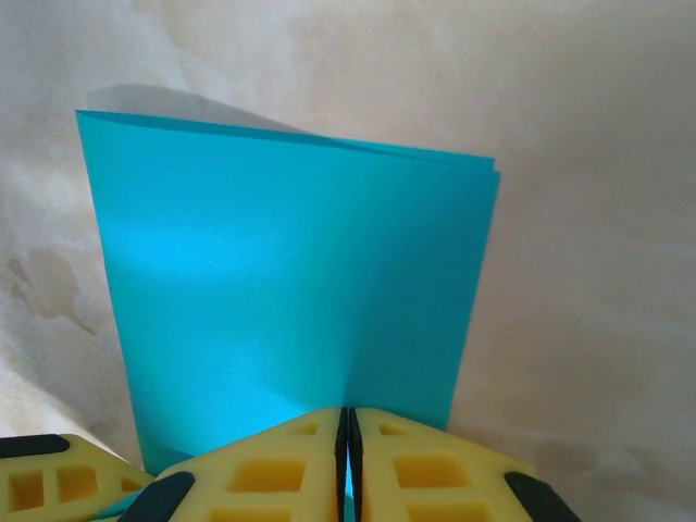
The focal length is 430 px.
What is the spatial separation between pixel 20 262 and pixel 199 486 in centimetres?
12.6

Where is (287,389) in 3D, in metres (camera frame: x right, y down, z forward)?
(-0.014, 0.029, 0.098)

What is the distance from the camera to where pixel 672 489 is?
0.07 metres

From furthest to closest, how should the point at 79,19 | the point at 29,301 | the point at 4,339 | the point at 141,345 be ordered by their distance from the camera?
the point at 4,339 → the point at 29,301 → the point at 141,345 → the point at 79,19

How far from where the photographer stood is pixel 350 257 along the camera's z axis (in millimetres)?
78

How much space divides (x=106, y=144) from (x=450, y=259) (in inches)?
3.24

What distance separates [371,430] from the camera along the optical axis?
7.7cm

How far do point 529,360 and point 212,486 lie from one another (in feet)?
0.17

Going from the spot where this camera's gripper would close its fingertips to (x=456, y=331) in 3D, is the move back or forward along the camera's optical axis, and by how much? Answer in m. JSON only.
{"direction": "back", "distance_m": 0.019}

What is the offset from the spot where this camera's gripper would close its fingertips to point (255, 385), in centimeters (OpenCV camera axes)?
(-2.3, -0.6, 1.0)

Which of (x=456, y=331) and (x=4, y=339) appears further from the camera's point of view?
(x=4, y=339)

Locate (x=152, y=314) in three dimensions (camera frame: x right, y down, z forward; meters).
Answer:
(-0.051, 0.013, 0.112)

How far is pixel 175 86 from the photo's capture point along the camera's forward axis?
87 mm

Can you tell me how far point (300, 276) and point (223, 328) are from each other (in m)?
0.03

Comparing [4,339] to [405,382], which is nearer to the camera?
[405,382]

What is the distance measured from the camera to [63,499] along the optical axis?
0.12 m

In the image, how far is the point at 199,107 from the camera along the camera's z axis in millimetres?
85

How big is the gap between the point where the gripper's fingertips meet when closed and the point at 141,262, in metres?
0.07

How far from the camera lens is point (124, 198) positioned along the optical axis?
10.1 cm

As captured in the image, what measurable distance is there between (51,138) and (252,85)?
7.0 cm

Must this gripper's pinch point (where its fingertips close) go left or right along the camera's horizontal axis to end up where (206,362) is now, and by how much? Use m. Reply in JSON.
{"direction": "left", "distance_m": 0.037}

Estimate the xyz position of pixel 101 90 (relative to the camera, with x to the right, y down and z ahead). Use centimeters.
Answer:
(-5.7, -4.0, 9.7)

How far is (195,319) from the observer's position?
0.343 feet

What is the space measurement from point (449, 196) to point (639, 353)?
0.119 ft

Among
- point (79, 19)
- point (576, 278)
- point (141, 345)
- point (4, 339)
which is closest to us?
point (576, 278)

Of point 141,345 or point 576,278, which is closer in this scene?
point 576,278

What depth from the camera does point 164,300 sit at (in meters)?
0.11
